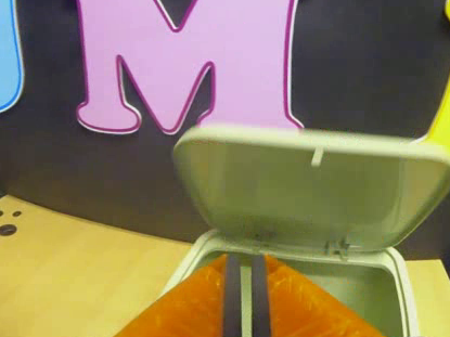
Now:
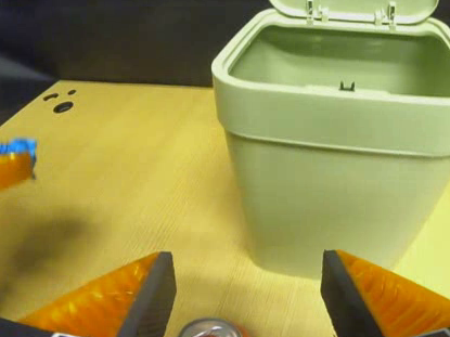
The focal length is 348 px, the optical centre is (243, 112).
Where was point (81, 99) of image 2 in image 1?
[25, 224]
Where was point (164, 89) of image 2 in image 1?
[108, 231]
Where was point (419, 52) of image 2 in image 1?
[368, 277]
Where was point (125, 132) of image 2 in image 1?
[64, 279]
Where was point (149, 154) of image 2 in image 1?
[86, 310]
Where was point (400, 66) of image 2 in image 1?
[347, 282]
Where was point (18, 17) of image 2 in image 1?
out of view
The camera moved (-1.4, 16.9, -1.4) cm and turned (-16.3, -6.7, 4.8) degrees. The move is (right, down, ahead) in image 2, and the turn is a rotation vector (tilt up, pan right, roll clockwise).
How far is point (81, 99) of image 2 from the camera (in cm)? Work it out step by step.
Match in image 1: (25, 224)
Lens distortion: too large to triangulate
Estimated depth ≈ 78.8 cm
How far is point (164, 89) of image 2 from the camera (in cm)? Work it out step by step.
Match in image 1: (108, 231)
Lens distortion: too large to triangulate
Estimated depth ≈ 79.5 cm
